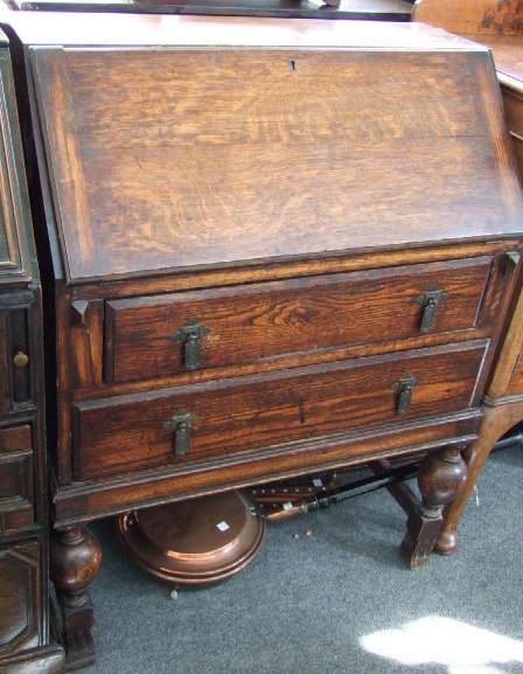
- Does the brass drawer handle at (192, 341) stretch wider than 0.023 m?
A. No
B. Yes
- B. Yes
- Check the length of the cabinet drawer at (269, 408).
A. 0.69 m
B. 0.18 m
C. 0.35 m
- A. 0.69 m
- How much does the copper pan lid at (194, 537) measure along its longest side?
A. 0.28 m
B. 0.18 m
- A. 0.28 m
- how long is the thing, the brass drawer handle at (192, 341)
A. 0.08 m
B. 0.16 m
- A. 0.08 m
